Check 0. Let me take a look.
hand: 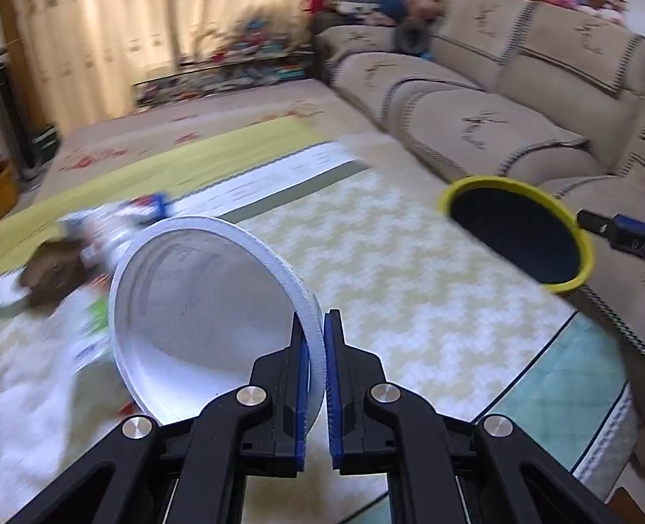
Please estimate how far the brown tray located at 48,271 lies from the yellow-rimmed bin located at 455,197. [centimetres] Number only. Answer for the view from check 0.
49.8
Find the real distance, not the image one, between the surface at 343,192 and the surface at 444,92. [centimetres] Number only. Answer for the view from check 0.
123.3
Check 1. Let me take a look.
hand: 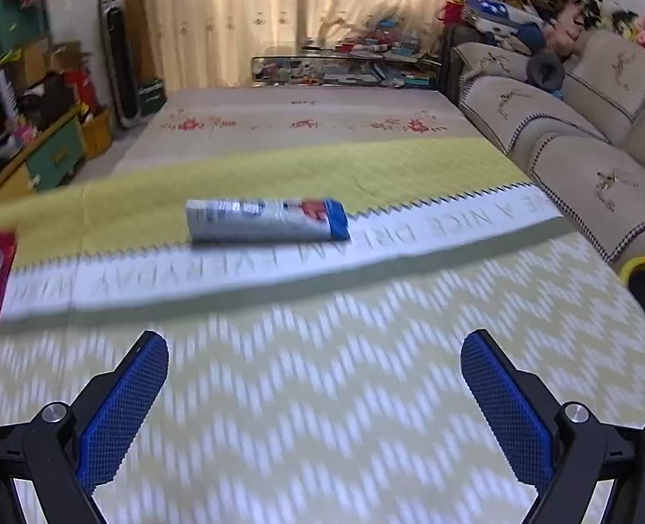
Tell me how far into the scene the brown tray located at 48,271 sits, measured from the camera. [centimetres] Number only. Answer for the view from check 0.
26.7
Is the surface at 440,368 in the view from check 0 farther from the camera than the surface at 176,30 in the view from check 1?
No
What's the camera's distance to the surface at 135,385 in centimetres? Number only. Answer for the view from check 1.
8.5
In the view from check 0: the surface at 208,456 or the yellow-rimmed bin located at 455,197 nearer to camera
surface at 208,456
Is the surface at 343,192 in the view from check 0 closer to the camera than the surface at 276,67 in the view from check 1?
Yes
